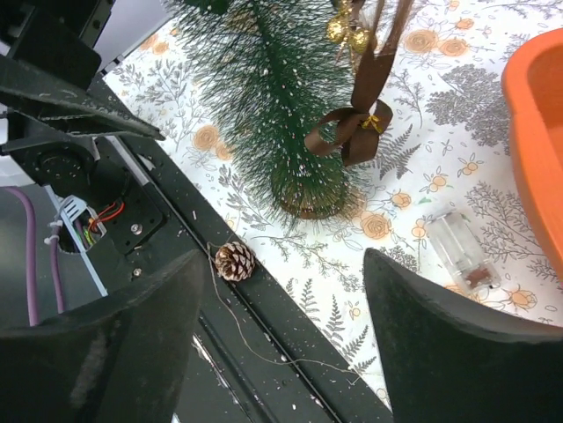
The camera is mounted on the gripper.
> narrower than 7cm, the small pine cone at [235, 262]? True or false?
True.
